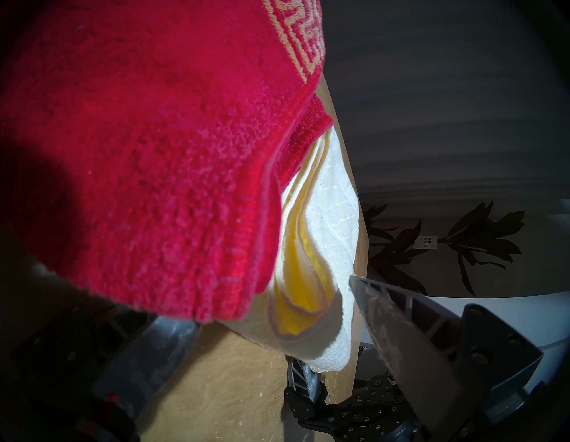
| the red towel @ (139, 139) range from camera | 1.8 in |
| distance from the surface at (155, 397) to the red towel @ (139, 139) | 4.4 in |
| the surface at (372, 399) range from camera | 7.0 in |
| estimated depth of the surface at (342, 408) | 7.0 in |
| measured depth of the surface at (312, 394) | 7.5 in |
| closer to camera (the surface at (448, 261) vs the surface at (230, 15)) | the surface at (230, 15) |
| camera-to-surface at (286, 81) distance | 3.7 in |
